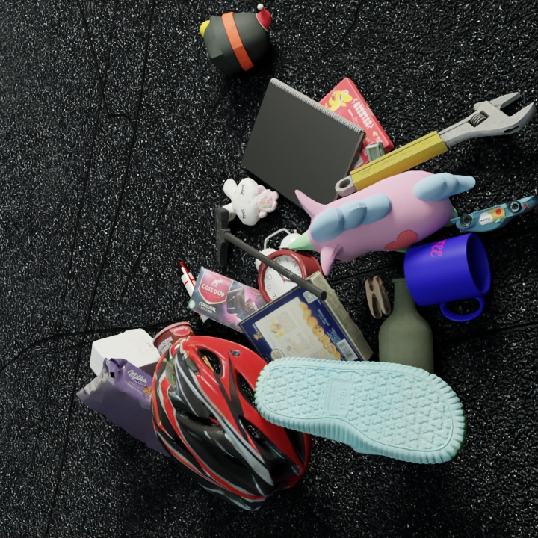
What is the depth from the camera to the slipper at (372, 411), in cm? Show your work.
Edge pixels: (255, 384), (465, 425)
Real size across the view ≈ 26.9 cm
Size in pixels = √((465 - 255)² + (425 - 384)²) = 214 px
Focal length ≈ 690 px
Depth = focal length × real size / size in pixels = 690 × 26.9 / 214 = 86.7 cm
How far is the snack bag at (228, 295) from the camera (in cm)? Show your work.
Edge pixels: (184, 273), (263, 306)
Real size across the view ≈ 14.0 cm
Size in pixels = √((263 - 184)² + (306 - 273)²) = 86 px
Depth = focal length × real size / size in pixels = 690 × 14.0 / 86 = 112.3 cm
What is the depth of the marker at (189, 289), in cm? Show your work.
Edge pixels: (179, 262), (207, 319)
Real size across the view ≈ 11.0 cm
Size in pixels = √((207 - 179)² + (319 - 262)²) = 64 px
Depth = focal length × real size / size in pixels = 690 × 11.0 / 64 = 118.6 cm
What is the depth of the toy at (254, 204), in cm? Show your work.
Edge pixels: (223, 207), (276, 207)
Real size across the view ≈ 8.6 cm
Size in pixels = 276 - 223 = 53 px
Depth = focal length × real size / size in pixels = 690 × 8.6 / 53 = 112.0 cm
